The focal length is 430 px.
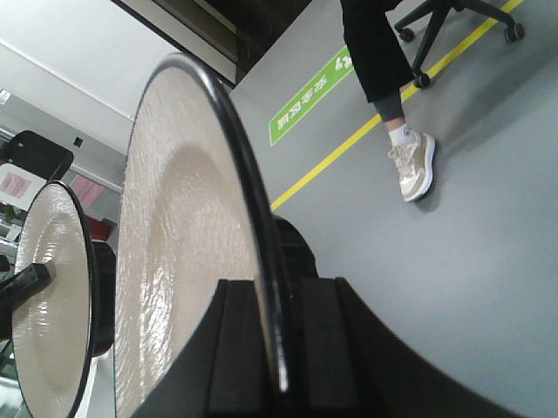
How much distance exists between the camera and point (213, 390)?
76mm

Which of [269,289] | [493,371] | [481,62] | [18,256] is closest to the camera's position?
[269,289]

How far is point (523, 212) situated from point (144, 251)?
1.233m

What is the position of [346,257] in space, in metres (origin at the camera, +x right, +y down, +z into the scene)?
(0.265, 0.238, 1.666)

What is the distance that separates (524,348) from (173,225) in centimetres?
112.2

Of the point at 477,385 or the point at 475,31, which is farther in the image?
the point at 475,31

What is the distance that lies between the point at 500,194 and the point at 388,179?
462 millimetres

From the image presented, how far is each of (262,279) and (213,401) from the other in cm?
2.6

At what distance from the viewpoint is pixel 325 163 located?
2.101 m

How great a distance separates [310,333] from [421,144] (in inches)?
59.84

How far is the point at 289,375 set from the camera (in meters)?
0.082

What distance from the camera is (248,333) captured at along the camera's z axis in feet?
0.300

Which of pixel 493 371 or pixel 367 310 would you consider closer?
pixel 367 310

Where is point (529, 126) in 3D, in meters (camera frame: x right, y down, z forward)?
(0.764, -0.210, 1.324)

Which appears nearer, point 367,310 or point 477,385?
point 367,310

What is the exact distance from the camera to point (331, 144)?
7.000ft

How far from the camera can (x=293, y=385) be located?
0.267 feet

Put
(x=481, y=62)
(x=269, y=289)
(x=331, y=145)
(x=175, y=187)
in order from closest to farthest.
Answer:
(x=269, y=289), (x=175, y=187), (x=481, y=62), (x=331, y=145)

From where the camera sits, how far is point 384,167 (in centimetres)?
174.9

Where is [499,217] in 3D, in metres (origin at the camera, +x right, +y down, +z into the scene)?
(0.645, 0.063, 1.270)

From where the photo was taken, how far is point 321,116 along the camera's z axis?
7.765 ft

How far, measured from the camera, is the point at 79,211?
38.0 centimetres

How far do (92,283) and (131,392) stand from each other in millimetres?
151
